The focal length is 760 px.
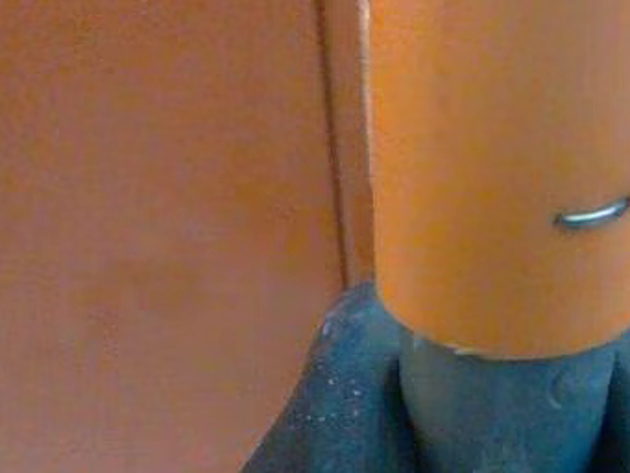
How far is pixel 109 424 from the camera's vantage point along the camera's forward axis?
94.0cm

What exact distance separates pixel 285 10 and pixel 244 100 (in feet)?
0.316

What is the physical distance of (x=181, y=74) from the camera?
734 mm

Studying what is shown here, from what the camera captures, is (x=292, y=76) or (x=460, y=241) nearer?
(x=460, y=241)

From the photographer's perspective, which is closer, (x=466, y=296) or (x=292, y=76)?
(x=466, y=296)

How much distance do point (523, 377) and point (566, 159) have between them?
0.059ft

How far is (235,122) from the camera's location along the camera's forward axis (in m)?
0.767

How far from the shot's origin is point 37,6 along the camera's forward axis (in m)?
0.688

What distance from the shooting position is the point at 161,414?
0.944 metres

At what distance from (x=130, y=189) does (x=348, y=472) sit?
0.754 metres

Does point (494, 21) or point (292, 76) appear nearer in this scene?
point (494, 21)

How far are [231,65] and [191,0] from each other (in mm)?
67

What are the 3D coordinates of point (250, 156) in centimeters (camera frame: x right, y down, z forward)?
(-6.3, -8.1, 78.8)

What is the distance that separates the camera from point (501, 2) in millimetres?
53

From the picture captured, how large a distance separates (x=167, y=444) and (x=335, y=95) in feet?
1.634

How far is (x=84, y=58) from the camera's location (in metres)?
0.715

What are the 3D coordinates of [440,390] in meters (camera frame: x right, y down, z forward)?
(0.011, 0.013, 0.063)

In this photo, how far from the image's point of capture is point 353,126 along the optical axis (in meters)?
0.787

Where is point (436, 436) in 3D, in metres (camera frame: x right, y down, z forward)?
(0.011, 0.018, 0.066)

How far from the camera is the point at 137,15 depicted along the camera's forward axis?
70.0 cm

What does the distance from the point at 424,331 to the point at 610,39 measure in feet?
0.086
